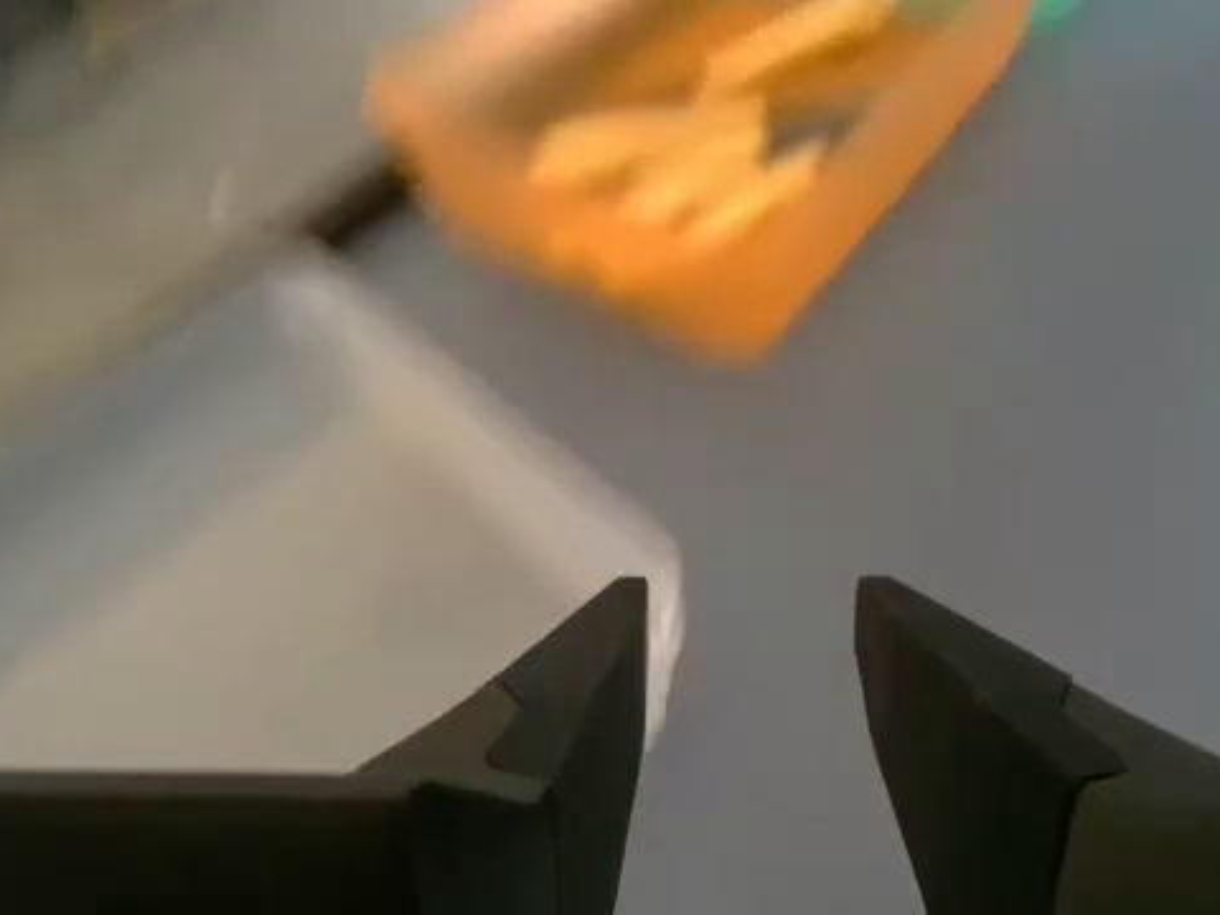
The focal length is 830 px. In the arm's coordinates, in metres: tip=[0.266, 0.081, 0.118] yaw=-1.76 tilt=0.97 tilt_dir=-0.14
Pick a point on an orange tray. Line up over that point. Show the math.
Orange tray: at (545, 59)
Where the gripper would land: (753, 829)
Error right in the picture ≈ -0.077 m
Error up in the picture ≈ 0.329 m
Picture right, in the arm's axes = (cos(yaw), sin(yaw)) = (cos(-1.76), sin(-1.76)) = (-0.188, -0.982)
Picture up, in the arm's axes = (-sin(yaw), cos(yaw)) = (0.982, -0.188)
Move = error right × picture right + error up × picture up = -0.077 × (-0.188, -0.982) + 0.329 × (0.982, -0.188) = (0.338, 0.014) m
New position = tip + move = (0.266, 0.081) + (0.338, 0.014) = (0.604, 0.095) m
Distance to move = √(0.338² + 0.014²) = 0.338 m
Lined up already (within 0.02 m)? 0.338 ≥ 0.02, so no
